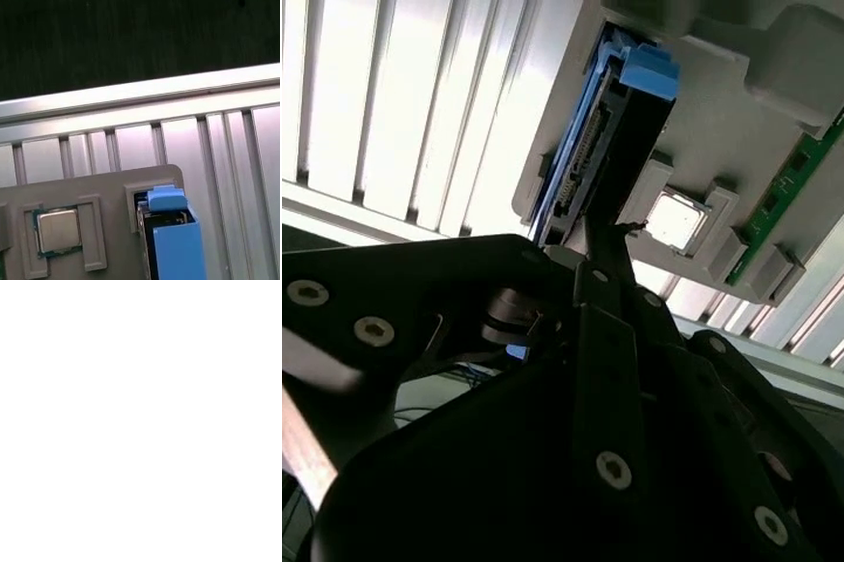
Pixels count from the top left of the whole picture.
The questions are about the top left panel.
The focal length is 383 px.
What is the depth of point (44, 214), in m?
0.301
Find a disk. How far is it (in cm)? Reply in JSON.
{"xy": [173, 248], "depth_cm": 16.4}
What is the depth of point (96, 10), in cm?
116.0
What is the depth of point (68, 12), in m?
1.155
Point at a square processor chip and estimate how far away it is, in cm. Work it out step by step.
Pixel: (58, 231)
Edge pixels: (54, 210), (60, 254)
Apparent span = √((60 - 54)² + (254 - 210)²) = 44 px
Real span ≈ 3.5 cm
Distance = focal length · real span / apparent span = 383 · 3.5 / 44 = 30.5 cm
